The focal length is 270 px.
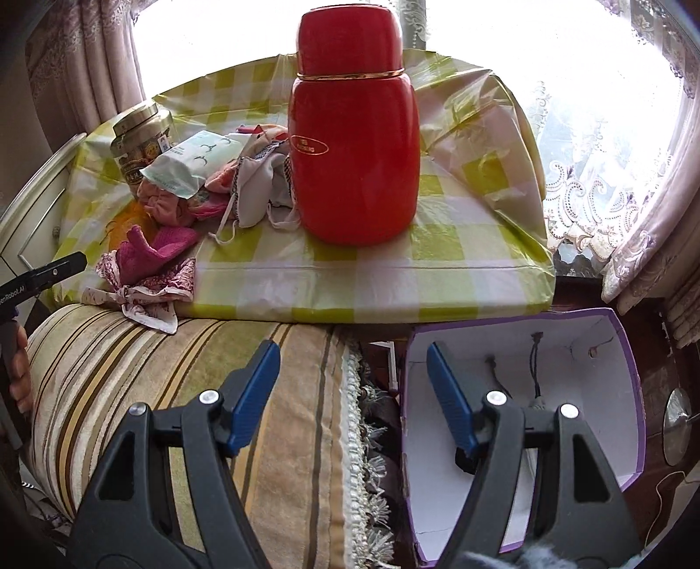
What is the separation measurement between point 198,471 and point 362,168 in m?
0.216

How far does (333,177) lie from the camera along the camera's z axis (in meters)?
0.215

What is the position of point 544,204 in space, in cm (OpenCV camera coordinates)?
(67.0, -23.8, 75.5)

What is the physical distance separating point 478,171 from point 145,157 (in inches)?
20.77

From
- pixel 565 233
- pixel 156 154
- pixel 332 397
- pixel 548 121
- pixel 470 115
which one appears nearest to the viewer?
pixel 332 397

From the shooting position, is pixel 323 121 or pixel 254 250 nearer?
pixel 323 121

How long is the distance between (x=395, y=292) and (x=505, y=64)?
0.702 meters

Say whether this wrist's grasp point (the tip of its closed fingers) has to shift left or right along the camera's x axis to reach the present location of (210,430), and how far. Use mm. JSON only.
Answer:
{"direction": "left", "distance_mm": 41}

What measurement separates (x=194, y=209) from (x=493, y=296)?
354 mm

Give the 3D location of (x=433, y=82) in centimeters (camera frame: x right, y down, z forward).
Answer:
(13.7, -32.5, 36.4)

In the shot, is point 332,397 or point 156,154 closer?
point 332,397

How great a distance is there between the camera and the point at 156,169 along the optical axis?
0.919 feet

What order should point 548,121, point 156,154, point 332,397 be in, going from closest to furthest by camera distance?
point 332,397 < point 156,154 < point 548,121

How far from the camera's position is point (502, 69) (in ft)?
1.566

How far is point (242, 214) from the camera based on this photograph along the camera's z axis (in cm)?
28.4

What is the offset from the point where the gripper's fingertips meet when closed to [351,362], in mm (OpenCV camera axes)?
(-3, 43, 100)

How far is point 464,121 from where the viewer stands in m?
0.321

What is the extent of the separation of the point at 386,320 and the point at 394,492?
0.502 ft

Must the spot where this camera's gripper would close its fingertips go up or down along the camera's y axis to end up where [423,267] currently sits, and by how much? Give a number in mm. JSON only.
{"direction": "up", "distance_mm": 41}

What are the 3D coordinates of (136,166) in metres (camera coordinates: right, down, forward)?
(-0.377, -0.183, 0.326)

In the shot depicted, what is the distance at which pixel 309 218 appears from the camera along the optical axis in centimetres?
27.1

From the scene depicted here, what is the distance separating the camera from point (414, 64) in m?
0.479

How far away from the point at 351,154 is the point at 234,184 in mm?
133

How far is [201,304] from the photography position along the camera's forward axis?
0.244 m

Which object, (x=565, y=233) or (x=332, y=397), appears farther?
(x=565, y=233)

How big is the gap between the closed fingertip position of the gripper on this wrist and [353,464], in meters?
0.083

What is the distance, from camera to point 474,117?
30.7cm
